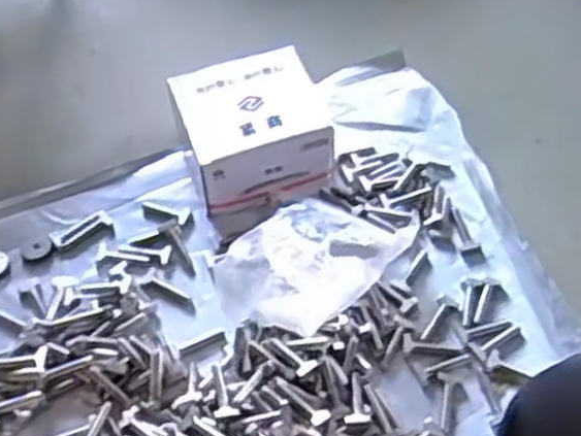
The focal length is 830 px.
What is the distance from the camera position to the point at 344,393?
740 mm

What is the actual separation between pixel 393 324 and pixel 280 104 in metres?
0.252

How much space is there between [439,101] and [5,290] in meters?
0.511

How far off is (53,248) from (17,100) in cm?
23.3

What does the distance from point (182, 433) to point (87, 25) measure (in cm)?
59.5

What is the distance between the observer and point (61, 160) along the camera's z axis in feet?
3.025

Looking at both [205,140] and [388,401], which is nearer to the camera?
[388,401]

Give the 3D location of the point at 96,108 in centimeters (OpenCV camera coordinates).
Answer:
(-23.0, -13.0, 97.5)

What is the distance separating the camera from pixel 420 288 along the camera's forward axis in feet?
2.691

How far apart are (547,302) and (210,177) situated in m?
0.342

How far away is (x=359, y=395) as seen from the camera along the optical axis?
2.437ft

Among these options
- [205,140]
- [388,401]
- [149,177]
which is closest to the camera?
[388,401]

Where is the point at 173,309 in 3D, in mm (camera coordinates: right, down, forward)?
(-114, 89, 819)

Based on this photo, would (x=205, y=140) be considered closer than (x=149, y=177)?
Yes

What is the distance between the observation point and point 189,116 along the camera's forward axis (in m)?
0.850

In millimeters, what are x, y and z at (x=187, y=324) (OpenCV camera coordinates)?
(-99, 102, 807)

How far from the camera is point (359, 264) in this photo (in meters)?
0.742

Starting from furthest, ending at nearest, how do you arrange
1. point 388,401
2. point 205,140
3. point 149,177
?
point 149,177
point 205,140
point 388,401

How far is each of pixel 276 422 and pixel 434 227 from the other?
273mm

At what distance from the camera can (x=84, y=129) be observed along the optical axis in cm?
95.1

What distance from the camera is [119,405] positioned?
2.488 feet

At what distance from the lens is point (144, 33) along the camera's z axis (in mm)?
1093
